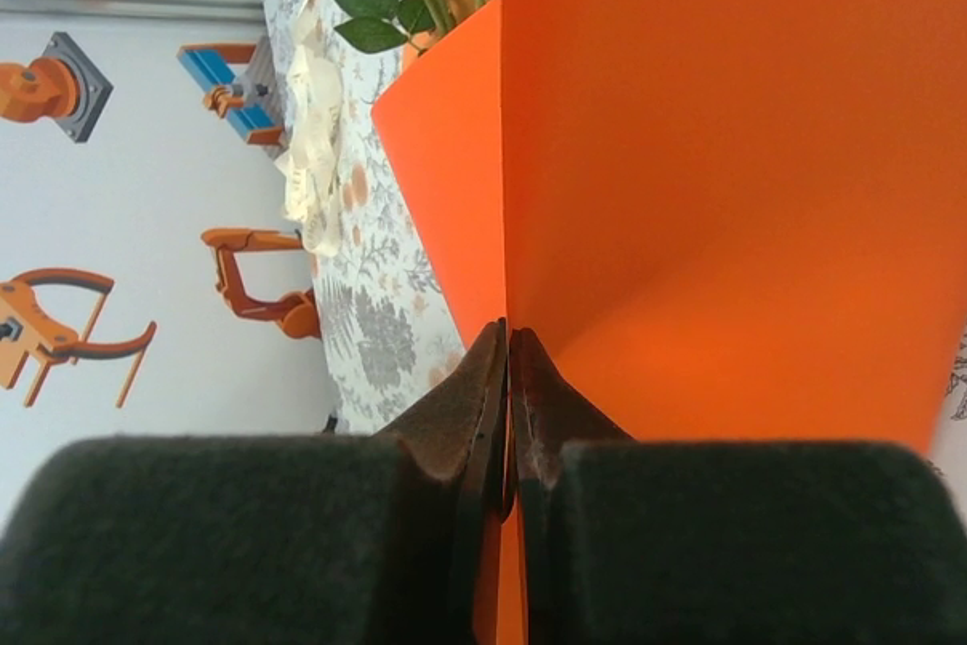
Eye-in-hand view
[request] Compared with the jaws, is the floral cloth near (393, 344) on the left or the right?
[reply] left
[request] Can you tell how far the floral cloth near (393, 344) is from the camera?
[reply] 567mm
